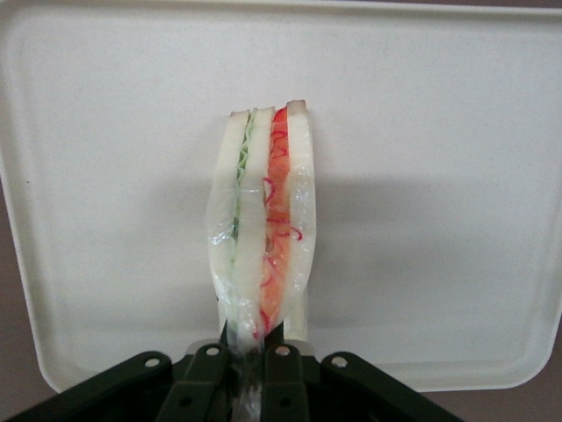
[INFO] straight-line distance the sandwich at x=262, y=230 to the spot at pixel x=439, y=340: 20.2 centimeters.
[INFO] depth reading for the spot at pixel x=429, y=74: 21.1 centimeters.
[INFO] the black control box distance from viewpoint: Black control box not found.
